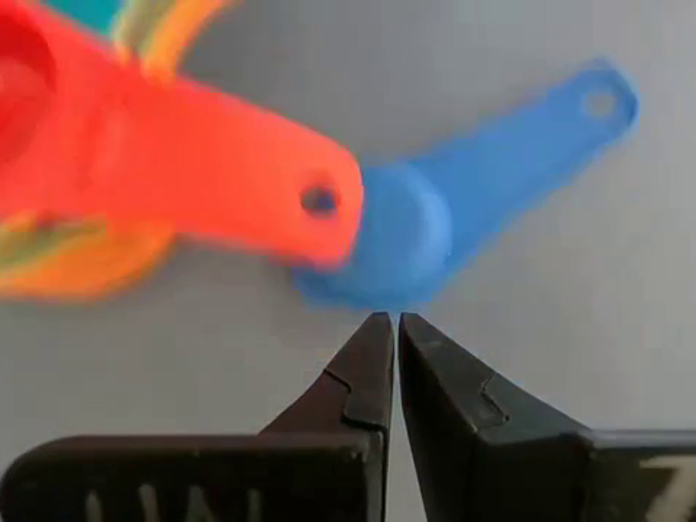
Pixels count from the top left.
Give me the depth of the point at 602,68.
18.4 centimetres

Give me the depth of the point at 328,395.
6.8 centimetres

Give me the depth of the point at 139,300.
17.0 centimetres

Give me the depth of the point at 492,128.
18.0 centimetres

